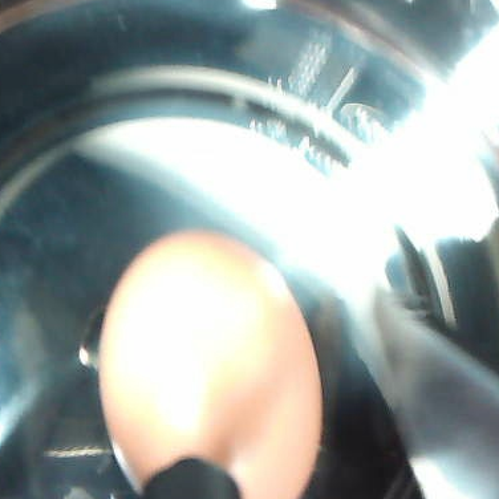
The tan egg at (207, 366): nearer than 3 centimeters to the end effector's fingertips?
No
